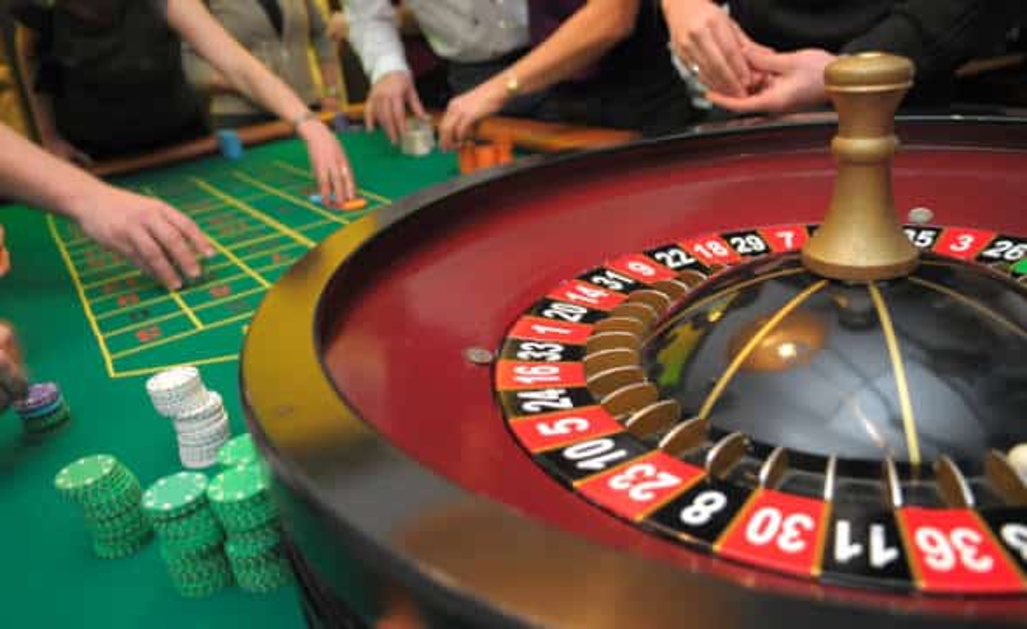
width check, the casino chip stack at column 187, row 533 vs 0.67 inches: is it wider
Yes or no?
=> yes
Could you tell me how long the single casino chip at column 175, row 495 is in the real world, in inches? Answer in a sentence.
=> Along its longest axis, the single casino chip at column 175, row 495 measures 1.5 inches.
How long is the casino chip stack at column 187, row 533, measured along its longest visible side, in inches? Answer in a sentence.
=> The object referred to as the casino chip stack at column 187, row 533 is roughly 2.8 inches long.
